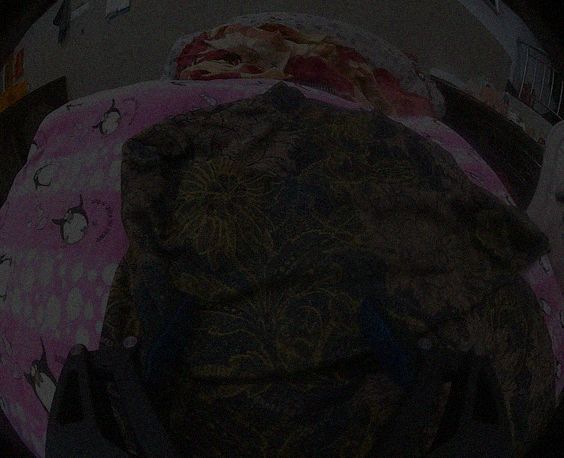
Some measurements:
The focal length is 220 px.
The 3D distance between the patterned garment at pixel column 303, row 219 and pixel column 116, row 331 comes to thirteen centimetres.
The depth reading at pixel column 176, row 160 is sixteen centimetres.
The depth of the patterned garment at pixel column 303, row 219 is fourteen centimetres.
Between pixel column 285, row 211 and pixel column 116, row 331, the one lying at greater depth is pixel column 285, row 211.
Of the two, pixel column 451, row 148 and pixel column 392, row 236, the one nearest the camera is pixel column 392, row 236.
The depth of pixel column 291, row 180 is sixteen centimetres.
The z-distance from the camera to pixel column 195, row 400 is seven centimetres.
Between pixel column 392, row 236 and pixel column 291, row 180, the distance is nine centimetres.
